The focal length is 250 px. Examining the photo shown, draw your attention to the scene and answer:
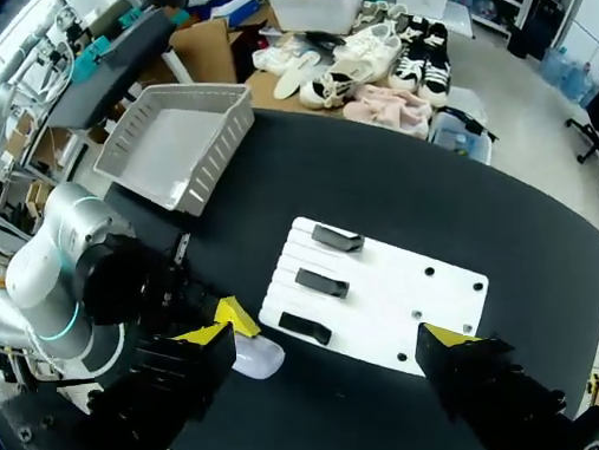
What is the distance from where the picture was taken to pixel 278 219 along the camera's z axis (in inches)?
14.71

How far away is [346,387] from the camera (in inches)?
11.02

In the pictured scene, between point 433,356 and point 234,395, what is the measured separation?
33.6 centimetres

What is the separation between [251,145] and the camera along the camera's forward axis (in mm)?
430

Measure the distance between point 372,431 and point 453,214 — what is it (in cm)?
34.5

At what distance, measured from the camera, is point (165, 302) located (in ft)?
0.667

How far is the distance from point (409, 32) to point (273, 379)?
47.52 inches

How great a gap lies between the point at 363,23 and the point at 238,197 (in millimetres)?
1004

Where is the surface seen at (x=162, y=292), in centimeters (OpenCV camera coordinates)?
(-12.9, 6.0, 20.1)

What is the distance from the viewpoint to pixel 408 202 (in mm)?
343

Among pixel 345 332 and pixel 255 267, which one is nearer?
pixel 345 332

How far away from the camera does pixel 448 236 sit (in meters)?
0.315

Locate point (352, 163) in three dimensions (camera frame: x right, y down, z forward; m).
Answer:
(0.082, -0.098, 0.379)

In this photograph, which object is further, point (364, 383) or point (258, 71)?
point (258, 71)

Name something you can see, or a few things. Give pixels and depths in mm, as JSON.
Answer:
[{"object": "board", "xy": [404, 294], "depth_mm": 297}, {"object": "case", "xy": [256, 354], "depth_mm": 162}, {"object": "box", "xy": [174, 147], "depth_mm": 476}]

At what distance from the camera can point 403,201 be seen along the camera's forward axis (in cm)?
34.5

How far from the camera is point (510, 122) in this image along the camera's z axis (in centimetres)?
115.0

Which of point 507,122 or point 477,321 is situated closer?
point 477,321
